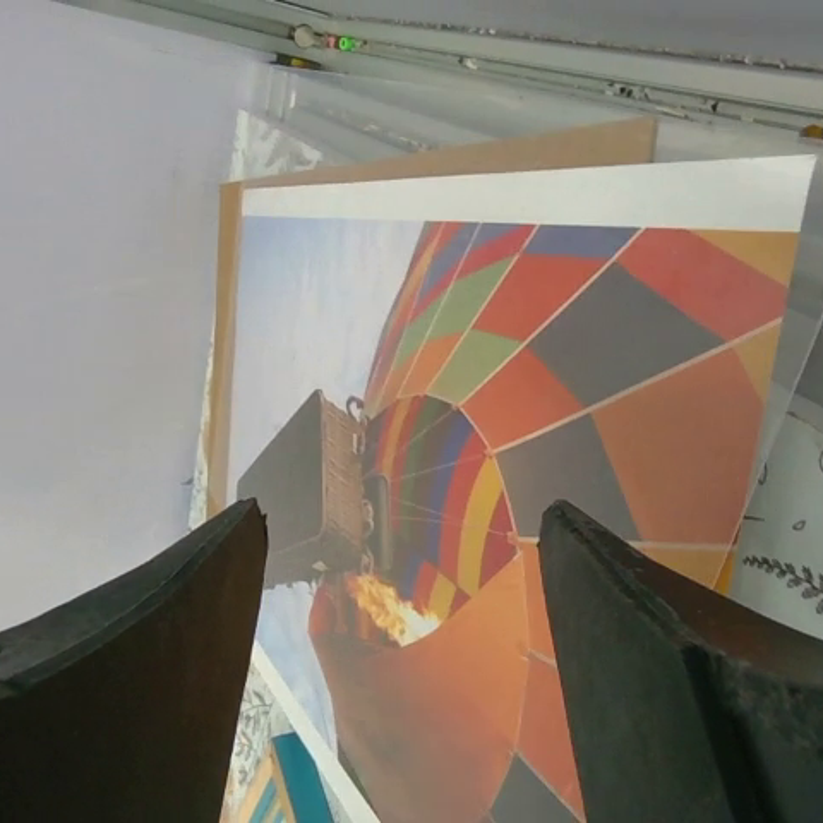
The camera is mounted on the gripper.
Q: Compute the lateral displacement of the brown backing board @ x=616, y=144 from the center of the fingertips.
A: Right 2.3 in
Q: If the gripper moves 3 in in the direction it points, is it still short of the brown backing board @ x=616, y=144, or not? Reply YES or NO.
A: YES
